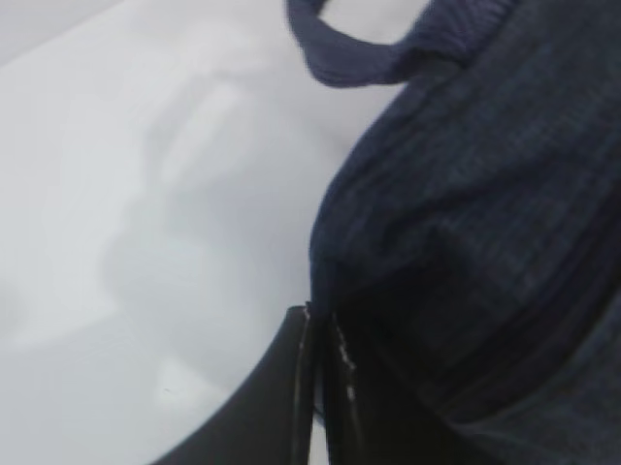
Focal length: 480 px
- Depth estimate for the spot at pixel (x=66, y=152), please. Give it in centimeters. Don't use digits.
- Twenty-eight centimetres.
- If you measured straight from the spot at pixel (x=175, y=418) to the spot at pixel (x=101, y=129) with a ruler, what would you get (centimeters)? Don't use digits.
- Eighteen centimetres.
- What distance is there between the spot at pixel (x=66, y=152) and the spot at pixel (x=179, y=328) (centimeters)? Don't use digits.
- Fourteen centimetres.
- Estimate the camera's range to the spot at pixel (x=179, y=328). Give it in centimeters. Don't use digits.
- Twenty-two centimetres.
- How far is the spot at pixel (x=259, y=272) located from the spot at pixel (x=293, y=170) (centimeters)? Don't use digits.
- Six centimetres.
